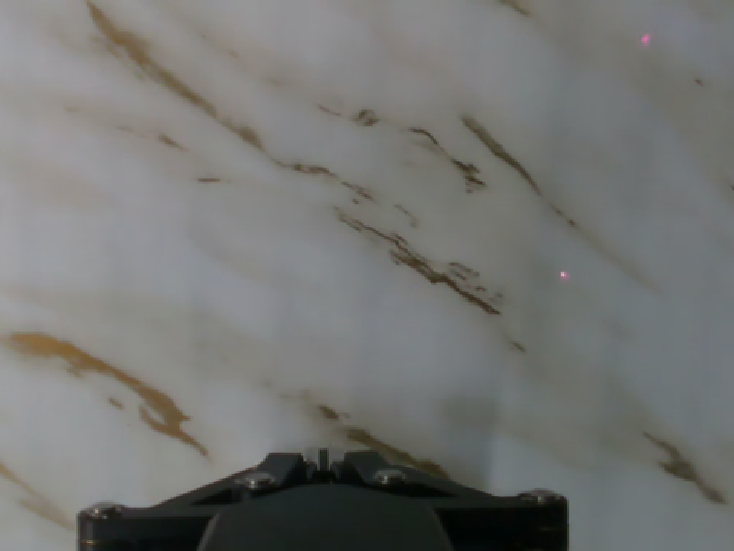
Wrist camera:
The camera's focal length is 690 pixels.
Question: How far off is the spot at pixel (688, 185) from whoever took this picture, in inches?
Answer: 12.5

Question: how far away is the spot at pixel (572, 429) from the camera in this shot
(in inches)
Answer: 13.3

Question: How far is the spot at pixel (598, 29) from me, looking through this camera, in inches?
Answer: 12.0

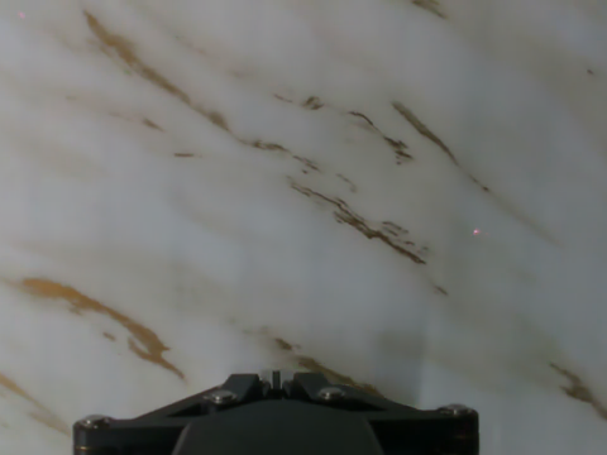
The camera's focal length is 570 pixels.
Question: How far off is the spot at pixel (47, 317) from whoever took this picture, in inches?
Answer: 13.1

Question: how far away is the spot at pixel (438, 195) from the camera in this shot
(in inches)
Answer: 12.4

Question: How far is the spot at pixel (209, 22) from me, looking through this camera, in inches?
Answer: 11.8

